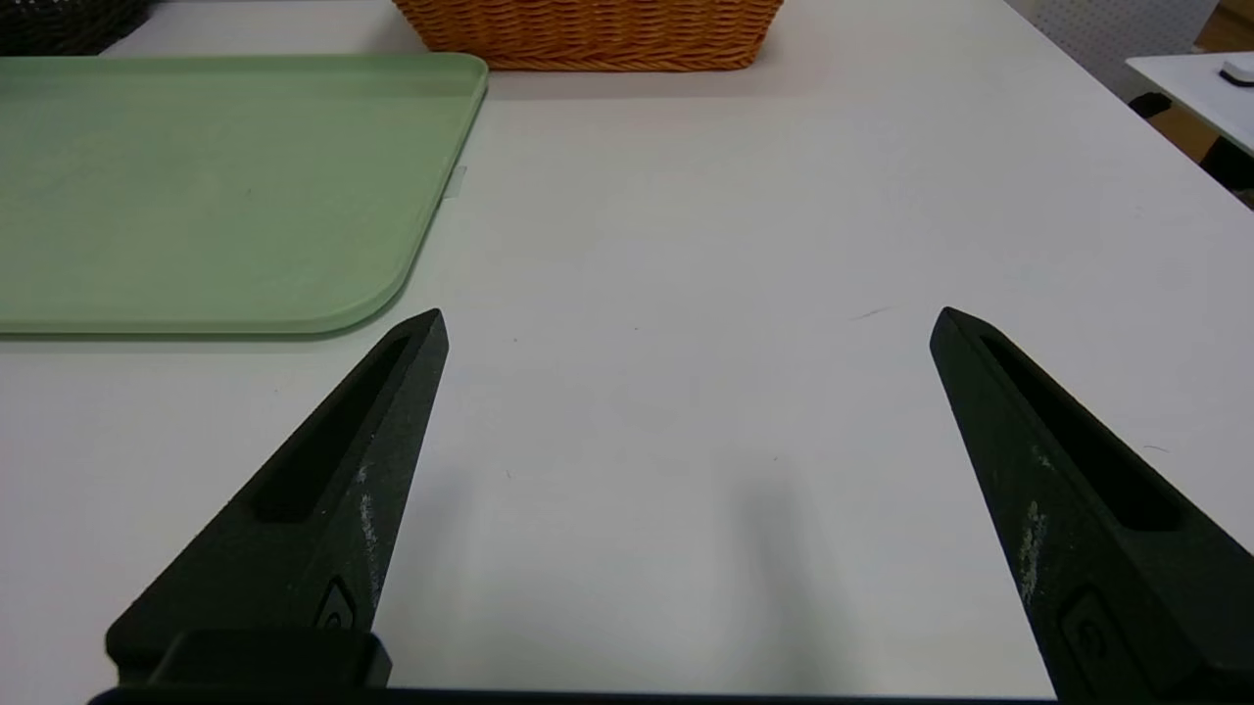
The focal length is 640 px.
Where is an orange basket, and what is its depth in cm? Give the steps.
Location: (537, 35)
Endpoints: (420, 35), (764, 35)
Span in pixels = 764 − 420 = 344 px
Real span ≈ 23.1 cm
Distance from the camera = focal length × real span ÷ span in pixels = 640 × 23.1 ÷ 344 = 43.0 cm
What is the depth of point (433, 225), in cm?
31.2
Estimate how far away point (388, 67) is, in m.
0.439
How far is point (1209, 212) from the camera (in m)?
0.313
